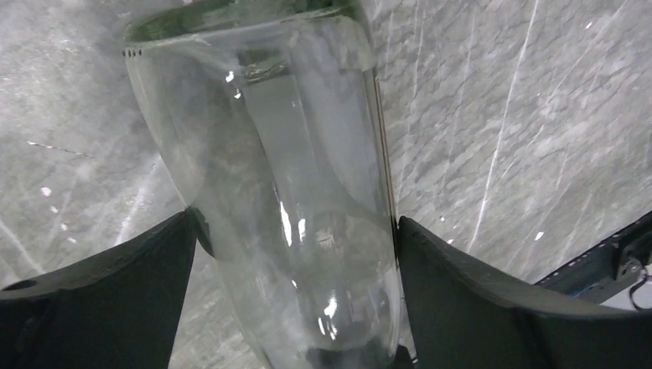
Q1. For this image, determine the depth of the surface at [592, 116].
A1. 277 mm

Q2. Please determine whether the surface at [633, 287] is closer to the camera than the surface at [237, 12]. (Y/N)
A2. N

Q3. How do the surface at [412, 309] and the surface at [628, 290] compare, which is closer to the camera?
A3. the surface at [412, 309]

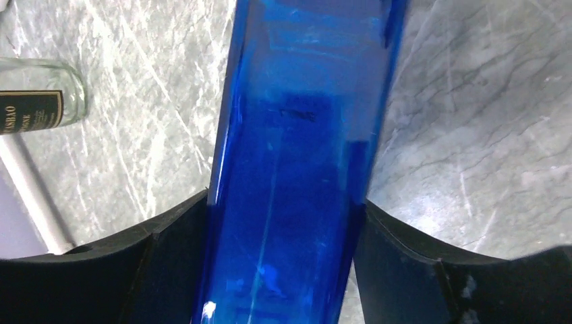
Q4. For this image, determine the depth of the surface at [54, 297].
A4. 54 mm

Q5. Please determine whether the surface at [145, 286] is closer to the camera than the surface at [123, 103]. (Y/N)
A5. Y

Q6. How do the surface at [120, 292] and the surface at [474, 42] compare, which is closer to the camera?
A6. the surface at [120, 292]

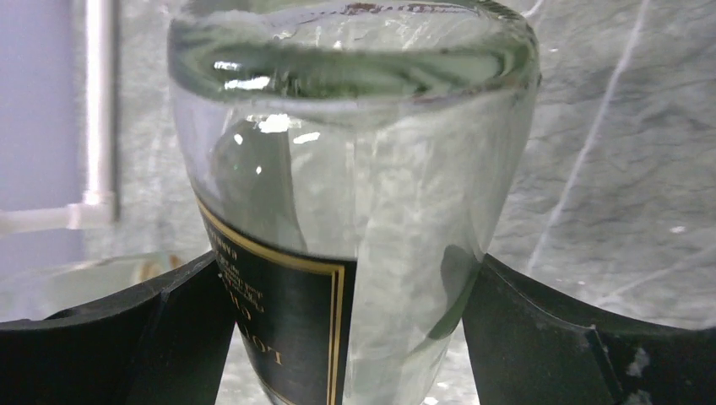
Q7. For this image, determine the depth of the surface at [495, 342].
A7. 100 mm

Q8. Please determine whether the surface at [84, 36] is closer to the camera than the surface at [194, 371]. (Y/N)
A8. N

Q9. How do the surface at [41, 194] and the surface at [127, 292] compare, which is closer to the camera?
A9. the surface at [127, 292]

